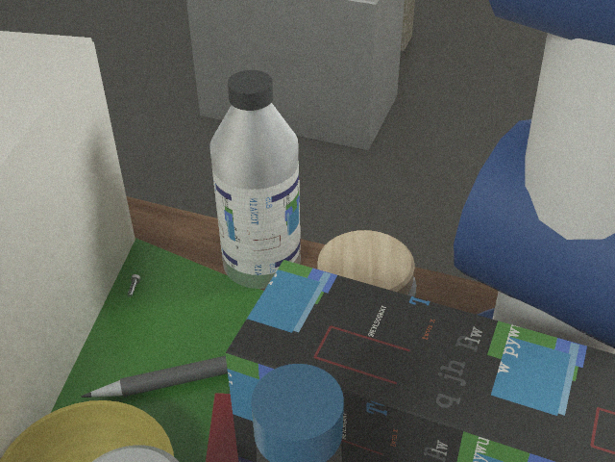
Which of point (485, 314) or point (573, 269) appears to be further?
point (485, 314)

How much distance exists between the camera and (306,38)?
2168 millimetres

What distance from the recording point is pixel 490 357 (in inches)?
14.14

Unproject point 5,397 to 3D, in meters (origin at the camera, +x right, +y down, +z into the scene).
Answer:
(-0.178, 0.098, 0.467)

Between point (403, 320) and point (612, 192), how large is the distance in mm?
112

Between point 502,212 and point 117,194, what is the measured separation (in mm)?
320

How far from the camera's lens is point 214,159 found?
0.550 metres

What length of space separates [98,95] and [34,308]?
15.7cm

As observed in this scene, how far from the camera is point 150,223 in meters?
0.674

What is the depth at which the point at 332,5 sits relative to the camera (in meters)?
2.077

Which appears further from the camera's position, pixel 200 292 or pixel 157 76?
pixel 157 76

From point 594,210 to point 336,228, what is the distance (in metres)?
1.719

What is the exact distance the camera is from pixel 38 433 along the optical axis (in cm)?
48.6

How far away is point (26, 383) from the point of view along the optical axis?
492 mm

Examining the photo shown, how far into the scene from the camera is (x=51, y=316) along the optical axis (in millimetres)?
517

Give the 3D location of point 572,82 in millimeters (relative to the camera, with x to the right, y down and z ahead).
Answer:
(112, -63, 335)

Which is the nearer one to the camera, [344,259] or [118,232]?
[344,259]

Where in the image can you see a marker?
[162, 378]
